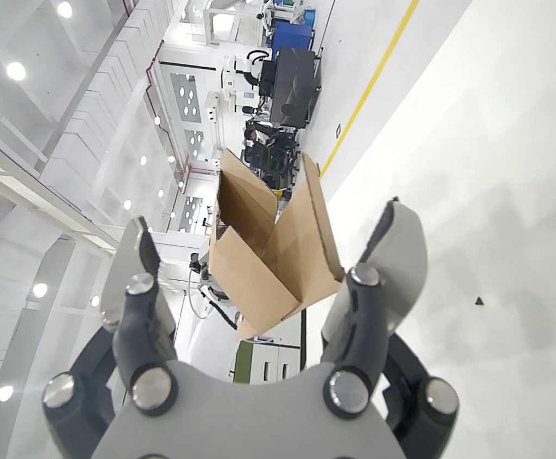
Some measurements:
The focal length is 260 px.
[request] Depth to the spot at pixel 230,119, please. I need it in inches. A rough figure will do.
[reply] 260
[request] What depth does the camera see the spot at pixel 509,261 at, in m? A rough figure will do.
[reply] 0.20
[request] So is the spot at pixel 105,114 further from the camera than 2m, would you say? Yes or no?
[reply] Yes
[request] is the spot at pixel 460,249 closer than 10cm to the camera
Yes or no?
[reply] No
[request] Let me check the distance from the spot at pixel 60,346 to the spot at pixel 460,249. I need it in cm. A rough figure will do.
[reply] 584
